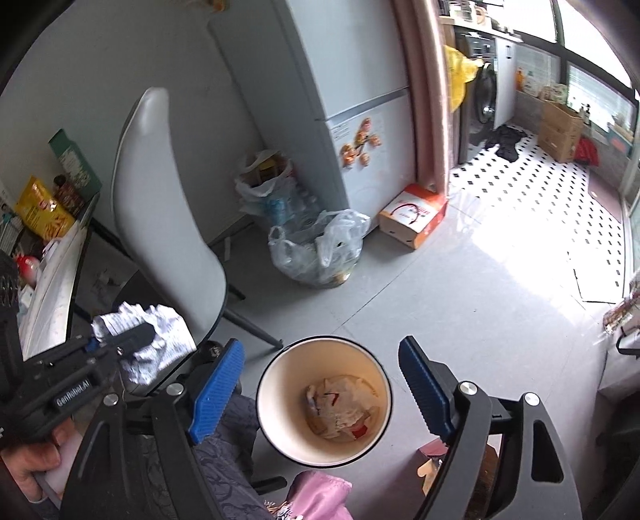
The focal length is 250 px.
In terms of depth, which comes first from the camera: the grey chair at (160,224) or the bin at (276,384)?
The grey chair

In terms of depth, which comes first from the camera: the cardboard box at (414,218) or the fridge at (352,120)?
The fridge

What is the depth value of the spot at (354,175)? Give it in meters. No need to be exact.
0.81 m

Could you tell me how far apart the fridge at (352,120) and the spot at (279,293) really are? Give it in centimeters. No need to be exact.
73 cm

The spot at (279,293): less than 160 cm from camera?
Yep

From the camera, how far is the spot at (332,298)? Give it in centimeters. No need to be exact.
95 cm

